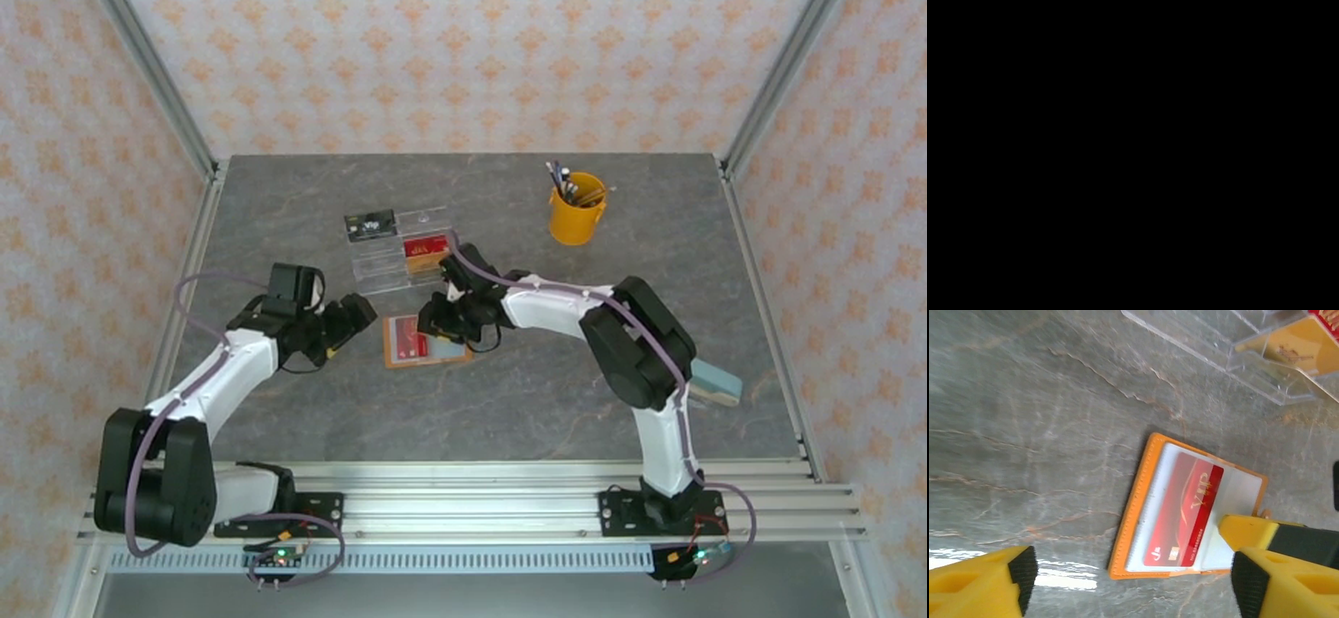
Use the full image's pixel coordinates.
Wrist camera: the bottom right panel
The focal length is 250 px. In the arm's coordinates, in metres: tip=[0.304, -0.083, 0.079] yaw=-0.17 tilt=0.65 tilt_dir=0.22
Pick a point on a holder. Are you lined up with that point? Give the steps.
Holder: pixel (1134, 510)
Spot straight below the gripper: (1067, 502)
Offset right in the image ~ 0.043 m
Offset up in the image ~ -0.013 m
Image right, in the arm's axes = (cos(yaw), sin(yaw)) = (cos(-0.17), sin(-0.17)) = (0.986, -0.169)
Image up, in the arm's axes = (-sin(yaw), cos(yaw)) = (0.169, 0.986)
Move = offset right * image right + offset up * image up = 0.043 * (0.986, -0.169) + (-0.013) * (0.169, 0.986) = (0.040, -0.020) m
New position = tip + move = (0.304, -0.083) + (0.040, -0.020) = (0.344, -0.103) m
Length of the move = sqrt(0.040**2 + (-0.020)**2) = 0.045 m
Lined up (within 0.02 m)? 0.045 >= 0.02, so no
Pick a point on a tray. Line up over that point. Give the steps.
Tray: pixel (1236, 348)
Spot straight below the gripper: (1067, 502)
Offset right in the image ~ 0.147 m
Offset up in the image ~ 0.100 m
Image right, in the arm's axes = (cos(yaw), sin(yaw)) = (cos(-0.17), sin(-0.17)) = (0.986, -0.169)
Image up, in the arm's axes = (-sin(yaw), cos(yaw)) = (0.169, 0.986)
Move = offset right * image right + offset up * image up = 0.147 * (0.986, -0.169) + 0.100 * (0.169, 0.986) = (0.162, 0.074) m
New position = tip + move = (0.304, -0.083) + (0.162, 0.074) = (0.466, -0.009) m
Length of the move = sqrt(0.162**2 + 0.074**2) = 0.178 m
Lined up before the move (within 0.02 m)? 0.178 >= 0.02, so no
